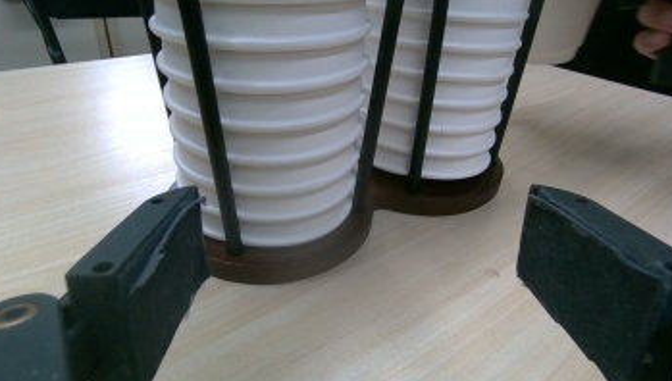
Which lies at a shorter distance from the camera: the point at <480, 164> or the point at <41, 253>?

the point at <41, 253>

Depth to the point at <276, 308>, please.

0.171 m

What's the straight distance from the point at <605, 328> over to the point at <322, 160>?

0.114 m

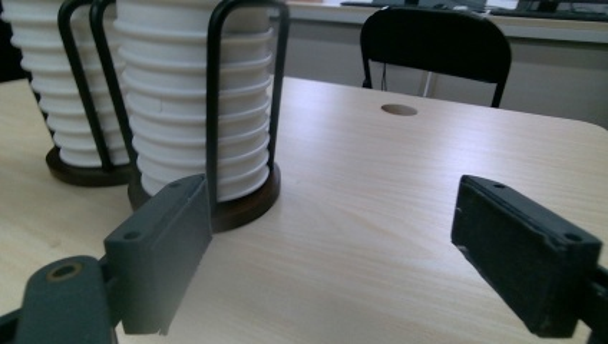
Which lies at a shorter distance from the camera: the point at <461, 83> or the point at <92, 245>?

the point at <92, 245>

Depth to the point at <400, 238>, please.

0.194 m

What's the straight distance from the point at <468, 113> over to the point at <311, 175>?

0.284 m

